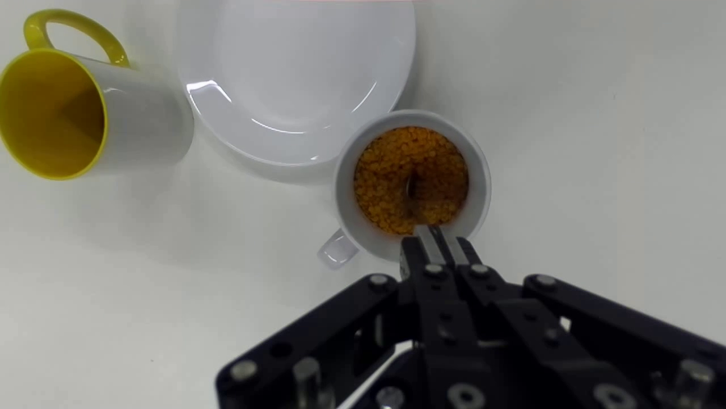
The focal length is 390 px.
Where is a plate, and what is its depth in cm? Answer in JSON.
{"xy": [293, 66], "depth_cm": 31.0}
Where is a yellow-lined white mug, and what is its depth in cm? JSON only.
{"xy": [57, 128], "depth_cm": 28.7}
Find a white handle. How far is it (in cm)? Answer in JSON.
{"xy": [338, 249], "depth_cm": 31.6}
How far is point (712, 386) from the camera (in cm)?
8.3
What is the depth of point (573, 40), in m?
0.280
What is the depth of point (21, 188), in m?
0.366
